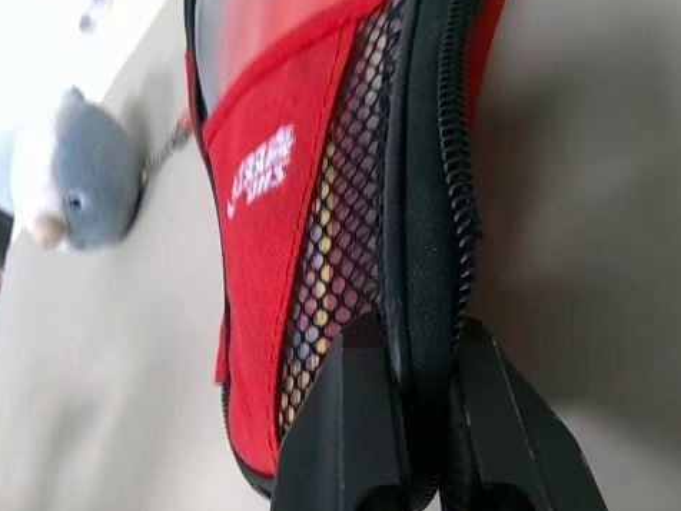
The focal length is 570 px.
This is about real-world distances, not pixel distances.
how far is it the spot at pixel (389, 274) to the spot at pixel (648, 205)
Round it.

Somewhere around 0.06m.

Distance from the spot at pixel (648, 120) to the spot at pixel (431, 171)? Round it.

0.06m

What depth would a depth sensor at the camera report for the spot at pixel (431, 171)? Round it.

The camera is 0.08m from the spot at pixel (431, 171).

